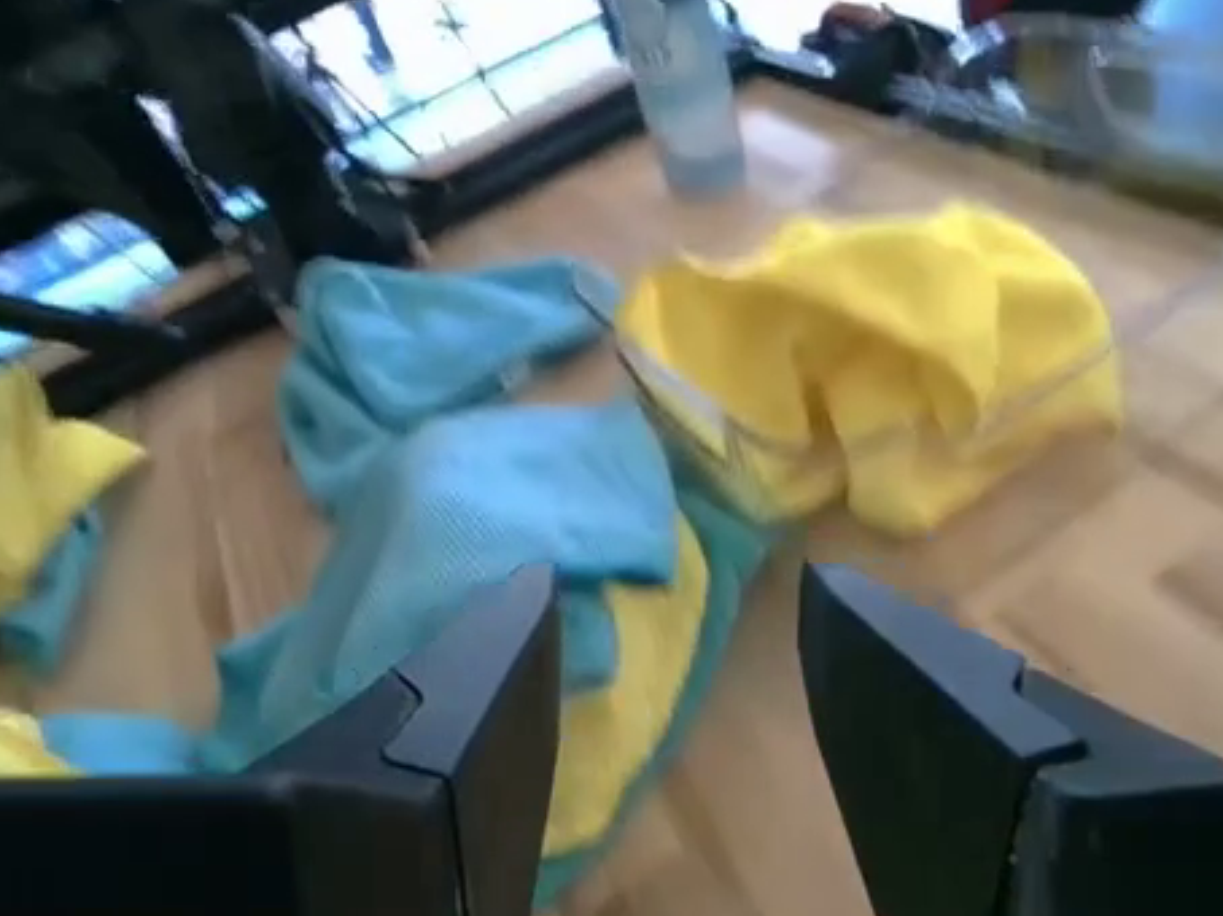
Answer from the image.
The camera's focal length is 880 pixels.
**The teal towel at (33, 629) doesn't move. Which way, right or left, does the yellow towel at (876, 335) need to travel in the image to reach it? Format: JSON**
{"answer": "left"}

**In the wrist camera image, does the teal towel at (33, 629) need to be moved right or left to be at the teal fabric at (734, 540)? Format: JSON**
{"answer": "right"}

**Is the yellow towel at (876, 335) under 20 cm wide? Format: JSON**
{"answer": true}

